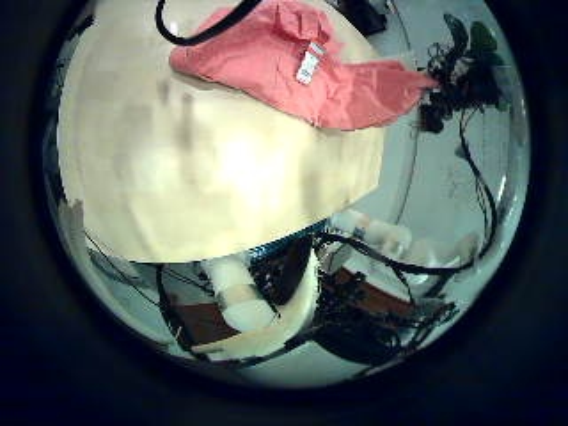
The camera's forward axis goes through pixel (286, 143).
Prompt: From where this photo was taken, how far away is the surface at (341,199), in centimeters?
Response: 45.2

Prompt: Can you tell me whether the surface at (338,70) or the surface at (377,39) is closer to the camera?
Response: surface at (338,70)

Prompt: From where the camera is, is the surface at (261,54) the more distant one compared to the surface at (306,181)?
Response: No

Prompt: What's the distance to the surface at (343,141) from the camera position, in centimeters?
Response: 40.8

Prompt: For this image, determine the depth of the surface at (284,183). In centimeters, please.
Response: 29.8

